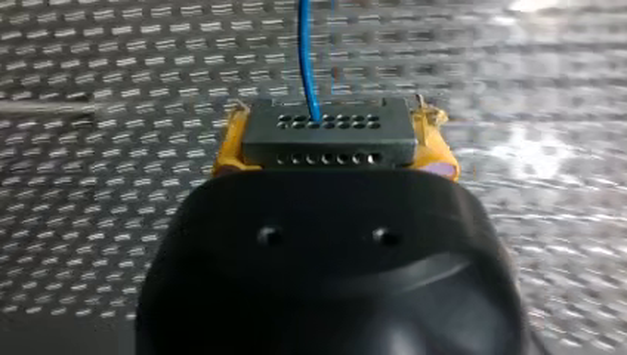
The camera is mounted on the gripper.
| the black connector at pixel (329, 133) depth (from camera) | 12 centimeters. |
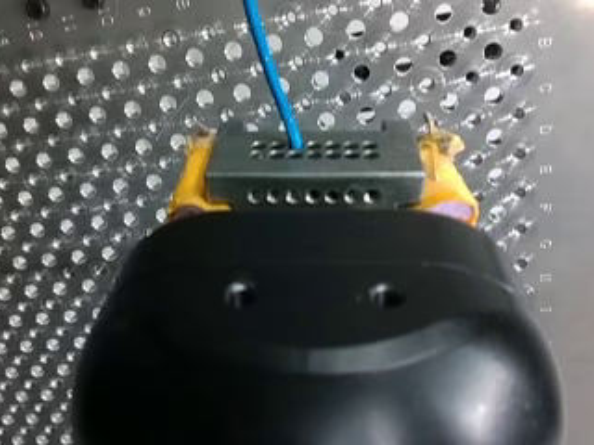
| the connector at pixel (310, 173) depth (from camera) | 12 centimeters. |
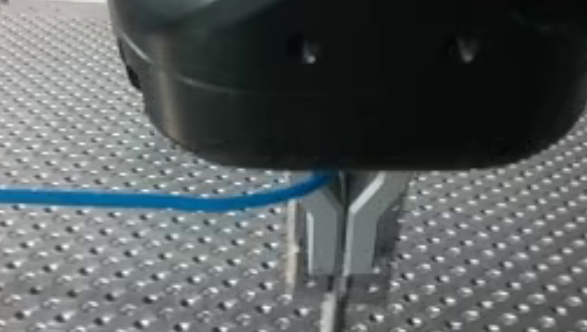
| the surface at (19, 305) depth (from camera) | 36 centimeters. |
